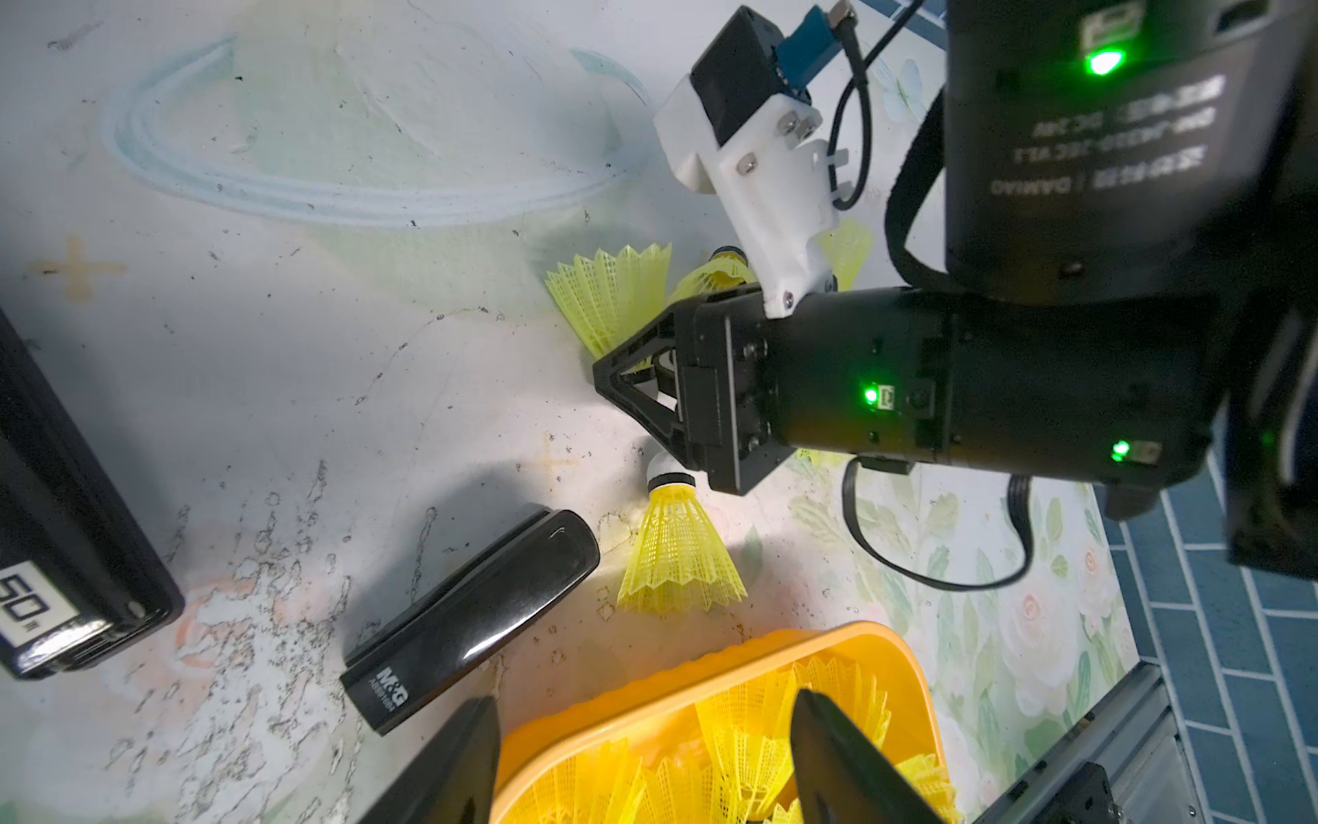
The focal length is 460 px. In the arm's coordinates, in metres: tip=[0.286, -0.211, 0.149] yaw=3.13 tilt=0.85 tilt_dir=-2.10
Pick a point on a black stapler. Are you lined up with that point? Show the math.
Black stapler: at (471, 614)
Going straight down, the gripper lands at: (522, 635)
Error right in the image ≈ -0.019 m
Error up in the image ≈ 0.008 m
Image right, in the arm's axes = (cos(yaw), sin(yaw)) = (cos(3.13), sin(3.13)) = (-1.000, 0.012)
Image up, in the arm's axes = (-sin(yaw), cos(yaw)) = (-0.012, -1.000)
Move = error right · image right + error up · image up = -0.019 · (-1.000, 0.012) + 0.008 · (-0.012, -1.000) = (0.019, -0.008) m
New position = tip + move = (0.286, -0.211) + (0.019, -0.008) = (0.305, -0.219) m
Distance to move = √(0.019² + (-0.008)²) = 0.021 m
Lined up (within 0.02 m)? 0.021 ≥ 0.02, so no
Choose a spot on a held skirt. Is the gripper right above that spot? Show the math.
Held skirt: at (612, 301)
Going straight down, the gripper lands at: (522, 635)
Error right in the image ≈ 0.041 m
Error up in the image ≈ 0.148 m
Image right, in the arm's axes = (cos(yaw), sin(yaw)) = (cos(3.13), sin(3.13)) = (-1.000, 0.012)
Image up, in the arm's axes = (-sin(yaw), cos(yaw)) = (-0.012, -1.000)
Move = error right · image right + error up · image up = 0.041 · (-1.000, 0.012) + 0.148 · (-0.012, -1.000) = (-0.043, -0.148) m
New position = tip + move = (0.286, -0.211) + (-0.043, -0.148) = (0.243, -0.359) m
Distance to move = √((-0.043)² + (-0.148)²) = 0.154 m
Lined up (within 0.02 m)? 0.154 ≥ 0.02, so no
